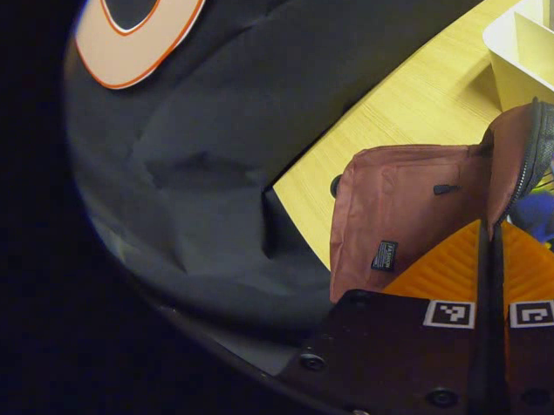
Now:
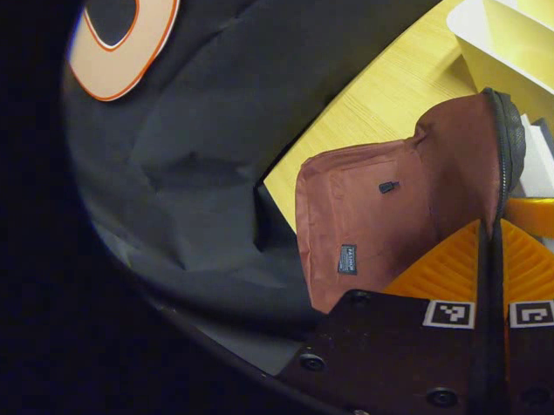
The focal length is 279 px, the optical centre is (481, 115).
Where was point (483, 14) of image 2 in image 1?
[513, 31]
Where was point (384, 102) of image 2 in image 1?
[404, 113]
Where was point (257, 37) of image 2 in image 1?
[284, 38]
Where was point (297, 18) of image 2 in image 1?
[326, 22]
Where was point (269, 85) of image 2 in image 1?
[290, 88]
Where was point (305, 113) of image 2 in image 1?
[323, 120]
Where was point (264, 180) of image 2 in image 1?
[274, 186]
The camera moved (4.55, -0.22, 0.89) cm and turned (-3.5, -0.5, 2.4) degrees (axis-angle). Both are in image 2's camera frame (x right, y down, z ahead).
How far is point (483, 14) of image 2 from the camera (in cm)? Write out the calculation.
In image 1: (513, 31)
Lens distortion: too large to triangulate
Depth ≈ 41.5 cm
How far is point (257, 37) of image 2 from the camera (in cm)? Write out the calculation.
In image 1: (284, 38)
Lens distortion: too large to triangulate
Depth ≈ 29.8 cm
